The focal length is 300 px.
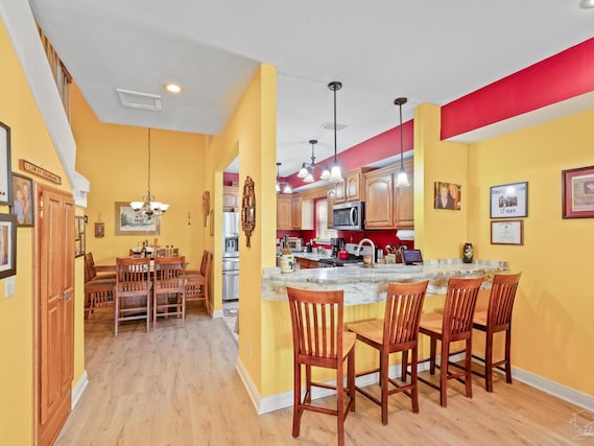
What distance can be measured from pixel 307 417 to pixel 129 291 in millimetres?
3196

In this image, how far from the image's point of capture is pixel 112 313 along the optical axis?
5213mm

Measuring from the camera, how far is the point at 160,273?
4.70m

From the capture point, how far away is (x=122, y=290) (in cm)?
427

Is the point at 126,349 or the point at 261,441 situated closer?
the point at 261,441

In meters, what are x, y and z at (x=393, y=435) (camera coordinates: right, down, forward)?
(0.68, 1.51, 2.15)

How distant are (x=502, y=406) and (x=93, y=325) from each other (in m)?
5.22

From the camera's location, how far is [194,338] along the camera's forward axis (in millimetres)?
4011

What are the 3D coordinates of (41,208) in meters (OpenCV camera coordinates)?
(-1.61, -0.09, 1.88)

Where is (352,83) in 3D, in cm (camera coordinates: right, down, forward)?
(52, -132, 284)

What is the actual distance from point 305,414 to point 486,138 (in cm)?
324

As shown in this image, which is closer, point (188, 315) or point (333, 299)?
point (333, 299)

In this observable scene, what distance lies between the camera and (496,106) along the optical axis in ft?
9.24

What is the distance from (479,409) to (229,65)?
346cm

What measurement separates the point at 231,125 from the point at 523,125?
3.03 meters

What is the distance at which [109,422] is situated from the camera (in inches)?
89.1

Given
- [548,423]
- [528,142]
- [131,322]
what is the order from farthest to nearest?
[131,322] → [528,142] → [548,423]

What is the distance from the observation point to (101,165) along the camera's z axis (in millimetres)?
5915

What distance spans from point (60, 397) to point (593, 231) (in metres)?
4.30

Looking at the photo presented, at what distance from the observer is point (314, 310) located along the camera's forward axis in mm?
1948

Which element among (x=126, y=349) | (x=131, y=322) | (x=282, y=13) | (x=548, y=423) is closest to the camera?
(x=282, y=13)

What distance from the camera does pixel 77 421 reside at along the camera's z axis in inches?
89.4

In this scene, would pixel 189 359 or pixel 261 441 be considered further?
pixel 189 359
